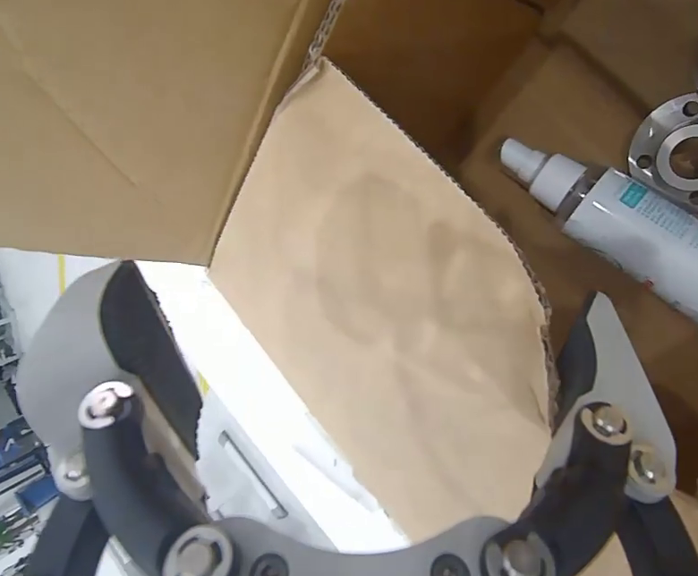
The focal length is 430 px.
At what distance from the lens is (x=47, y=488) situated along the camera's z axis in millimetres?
5469

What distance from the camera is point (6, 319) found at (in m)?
4.119

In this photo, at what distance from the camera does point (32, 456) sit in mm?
5106

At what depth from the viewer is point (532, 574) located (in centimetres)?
6.1

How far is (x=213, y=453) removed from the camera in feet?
7.202

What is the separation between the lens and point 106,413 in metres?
0.081

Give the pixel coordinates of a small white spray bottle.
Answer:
(645, 239)

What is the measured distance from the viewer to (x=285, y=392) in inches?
19.81

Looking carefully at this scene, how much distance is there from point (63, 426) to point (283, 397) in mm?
437

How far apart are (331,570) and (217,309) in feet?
1.653

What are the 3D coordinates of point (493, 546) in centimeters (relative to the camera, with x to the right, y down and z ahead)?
(2.1, 3.9, 6.3)

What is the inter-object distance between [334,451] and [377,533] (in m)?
0.105

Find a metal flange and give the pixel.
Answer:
[676, 157]

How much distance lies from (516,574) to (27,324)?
4.761 m

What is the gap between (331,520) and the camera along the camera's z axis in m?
0.531

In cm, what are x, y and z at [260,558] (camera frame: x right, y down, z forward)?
(-1.4, 4.1, 6.6)
